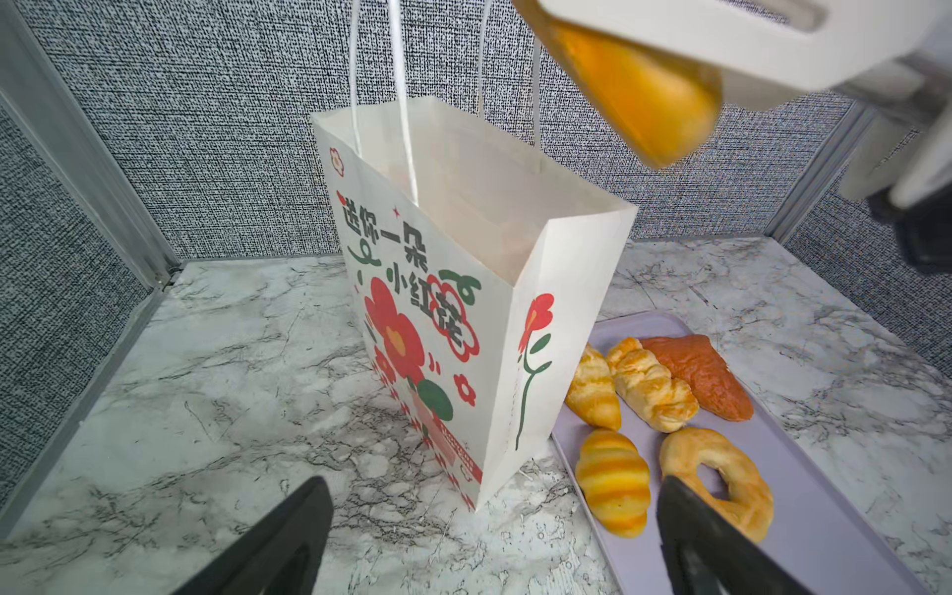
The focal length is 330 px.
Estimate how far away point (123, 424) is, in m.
0.341
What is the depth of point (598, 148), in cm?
57.2
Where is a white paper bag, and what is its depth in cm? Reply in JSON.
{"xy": [481, 271], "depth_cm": 14.5}
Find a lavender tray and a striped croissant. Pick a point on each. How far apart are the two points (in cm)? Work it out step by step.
Lavender tray: at (821, 540), depth ≈ 32.2 cm
Striped croissant: at (613, 474), depth ≈ 30.3 cm
Gap across the image ≈ 22.2 cm
Depth gap = 32.2 − 30.3 = 1.9 cm
Distance = √(gap across the image² + depth gap²) = √(22.2² + 1.9²) = 22.3 cm
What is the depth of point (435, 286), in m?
0.191
